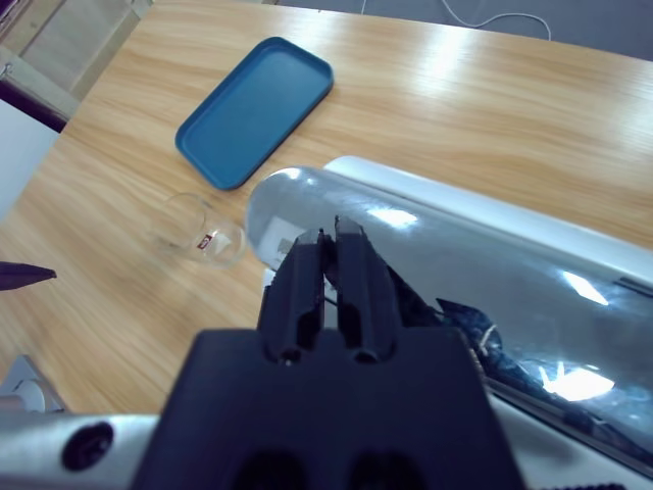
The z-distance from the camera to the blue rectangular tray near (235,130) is 434 millimeters.
